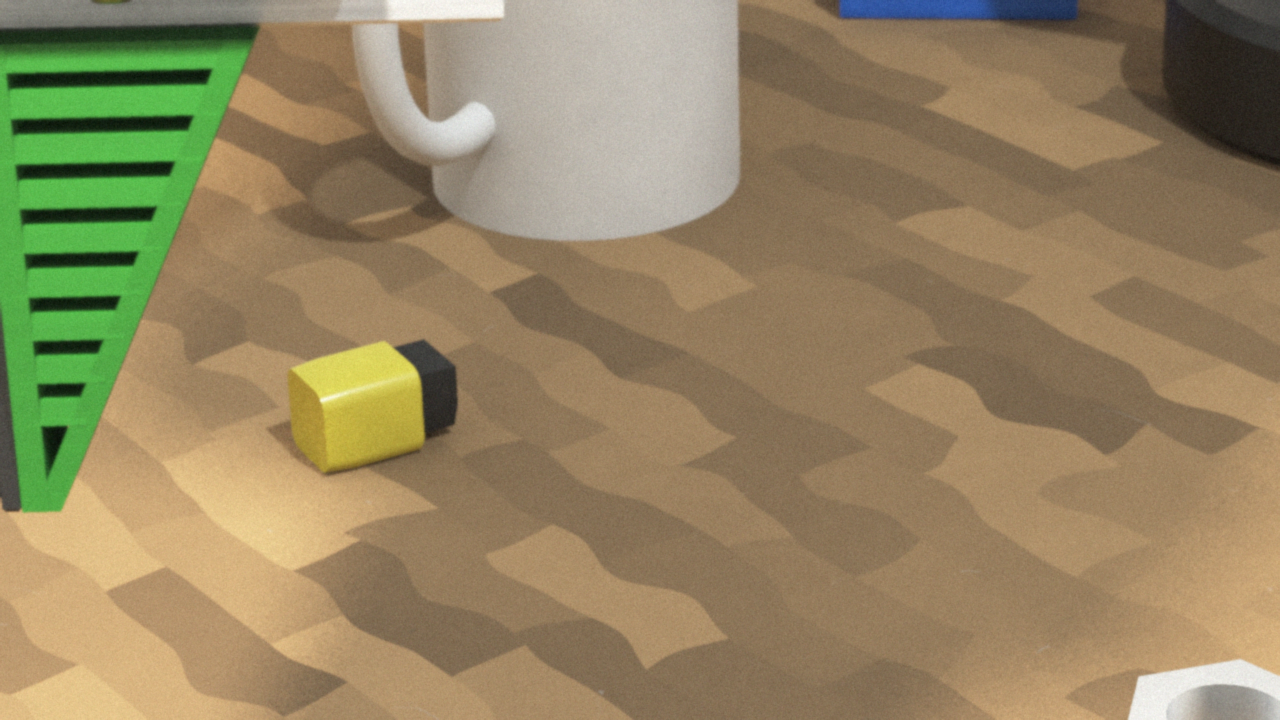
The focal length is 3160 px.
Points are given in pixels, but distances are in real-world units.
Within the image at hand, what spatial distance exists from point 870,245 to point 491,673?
0.648 feet

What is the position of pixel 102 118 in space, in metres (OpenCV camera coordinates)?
(-0.057, -0.025, 0.333)

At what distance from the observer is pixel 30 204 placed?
329mm

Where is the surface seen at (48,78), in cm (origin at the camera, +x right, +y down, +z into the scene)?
(-6.2, -2.9, 32.9)

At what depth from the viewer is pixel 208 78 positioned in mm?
328

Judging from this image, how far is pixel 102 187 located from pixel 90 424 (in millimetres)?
27

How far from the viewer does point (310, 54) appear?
2.789 feet

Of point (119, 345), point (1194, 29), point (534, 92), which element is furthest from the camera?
point (1194, 29)

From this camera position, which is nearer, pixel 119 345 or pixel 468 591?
pixel 119 345

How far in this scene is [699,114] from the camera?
0.74 metres

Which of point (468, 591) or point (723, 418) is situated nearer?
point (468, 591)

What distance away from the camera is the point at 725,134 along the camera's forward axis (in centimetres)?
74.9

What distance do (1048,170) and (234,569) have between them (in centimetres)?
25.4

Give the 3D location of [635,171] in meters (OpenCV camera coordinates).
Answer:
(-0.001, -0.044, 0.732)

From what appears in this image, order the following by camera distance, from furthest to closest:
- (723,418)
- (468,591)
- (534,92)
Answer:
(534,92), (723,418), (468,591)

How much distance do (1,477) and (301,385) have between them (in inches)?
11.65

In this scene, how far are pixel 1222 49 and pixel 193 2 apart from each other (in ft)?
1.56

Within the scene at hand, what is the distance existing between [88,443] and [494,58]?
391mm

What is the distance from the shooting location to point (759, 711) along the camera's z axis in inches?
21.92

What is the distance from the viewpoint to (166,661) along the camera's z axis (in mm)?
577

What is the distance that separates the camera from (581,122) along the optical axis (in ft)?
2.38

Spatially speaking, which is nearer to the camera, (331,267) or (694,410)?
(694,410)

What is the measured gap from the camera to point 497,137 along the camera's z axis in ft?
2.40
